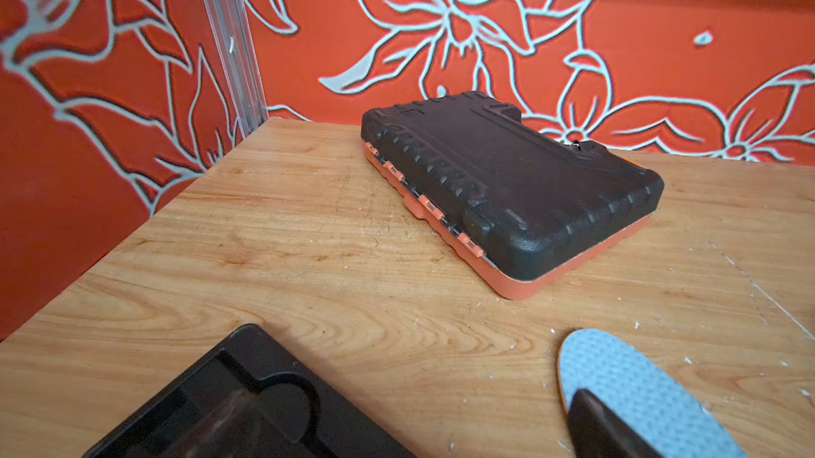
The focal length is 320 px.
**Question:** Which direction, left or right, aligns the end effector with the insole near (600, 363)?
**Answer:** right

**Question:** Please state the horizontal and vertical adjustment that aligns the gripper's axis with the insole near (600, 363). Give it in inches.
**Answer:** right: 4.7 and down: 3.0

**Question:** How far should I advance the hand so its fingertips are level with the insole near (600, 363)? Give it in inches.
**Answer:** 3.2

